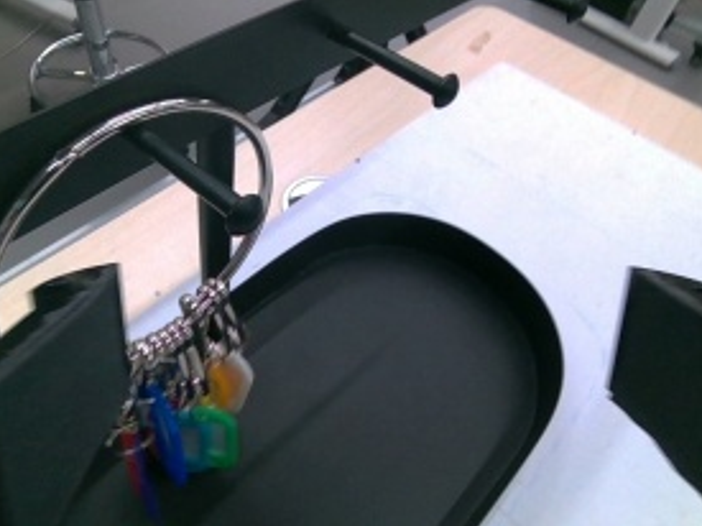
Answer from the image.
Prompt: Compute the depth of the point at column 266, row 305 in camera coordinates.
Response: Estimated at 30.3 cm.

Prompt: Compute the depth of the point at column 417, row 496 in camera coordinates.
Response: Estimated at 25.8 cm.

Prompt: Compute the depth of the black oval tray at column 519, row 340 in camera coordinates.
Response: Estimated at 31.8 cm.

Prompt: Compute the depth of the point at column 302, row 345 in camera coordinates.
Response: Estimated at 29.6 cm.

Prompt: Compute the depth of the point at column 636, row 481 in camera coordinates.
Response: Estimated at 28.0 cm.

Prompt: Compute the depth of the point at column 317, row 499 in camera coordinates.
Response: Estimated at 25.1 cm.

